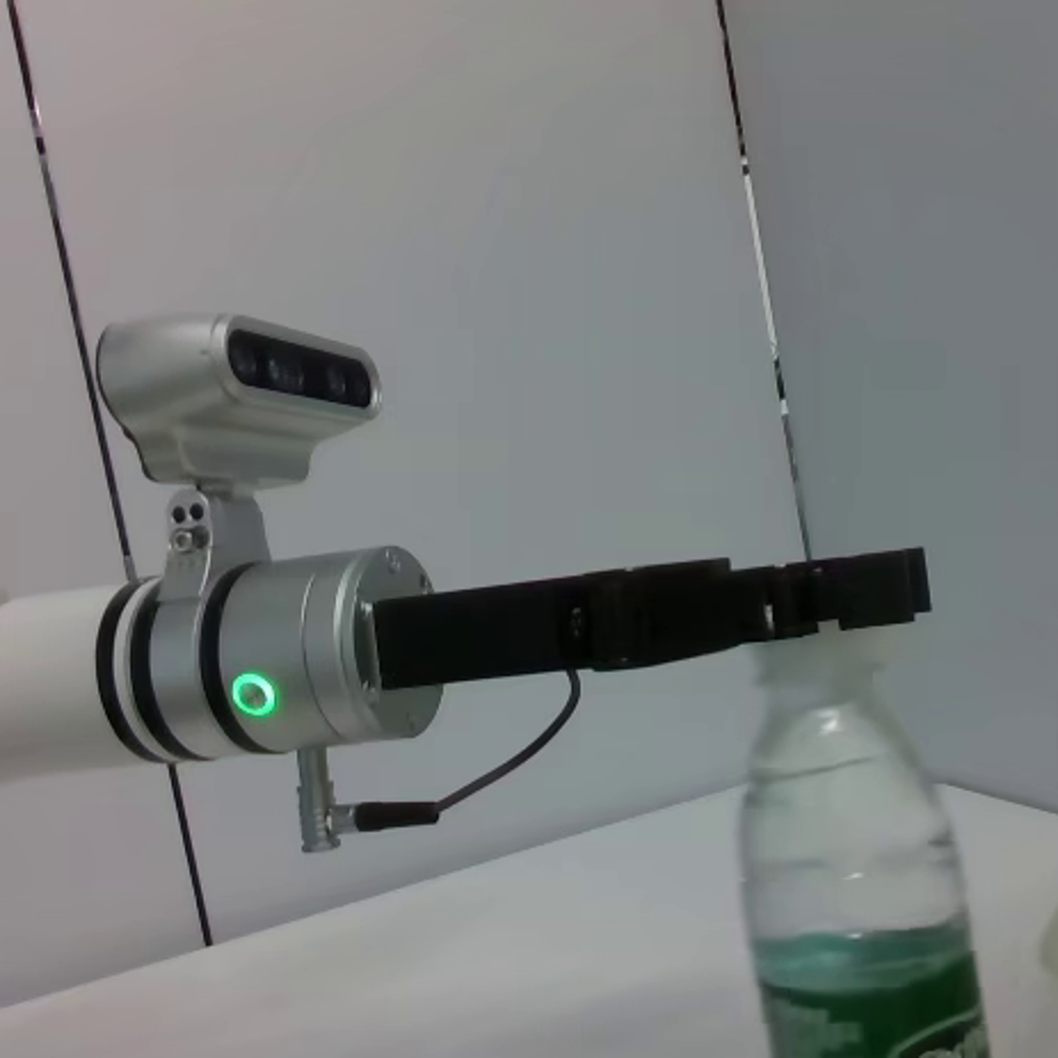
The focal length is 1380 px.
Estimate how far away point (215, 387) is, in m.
0.38
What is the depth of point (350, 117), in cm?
77.9
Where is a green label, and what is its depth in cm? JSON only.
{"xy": [855, 1034], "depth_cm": 34.7}
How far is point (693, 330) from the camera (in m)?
0.87
